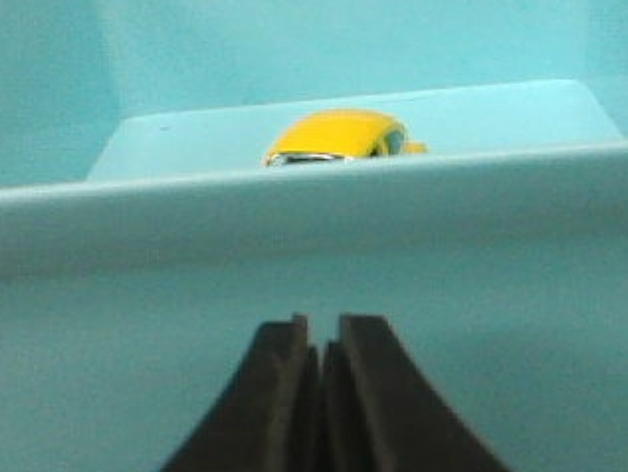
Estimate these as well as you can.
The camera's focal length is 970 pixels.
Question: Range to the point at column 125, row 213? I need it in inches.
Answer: 5.5 inches

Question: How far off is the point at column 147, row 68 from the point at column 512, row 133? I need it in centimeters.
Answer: 16.6 centimeters

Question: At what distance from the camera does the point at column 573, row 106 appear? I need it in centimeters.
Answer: 41.0 centimeters

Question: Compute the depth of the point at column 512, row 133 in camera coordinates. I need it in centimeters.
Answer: 38.9 centimeters

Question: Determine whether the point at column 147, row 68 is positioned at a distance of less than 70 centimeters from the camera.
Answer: Yes

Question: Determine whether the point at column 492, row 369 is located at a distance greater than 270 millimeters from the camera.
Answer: No

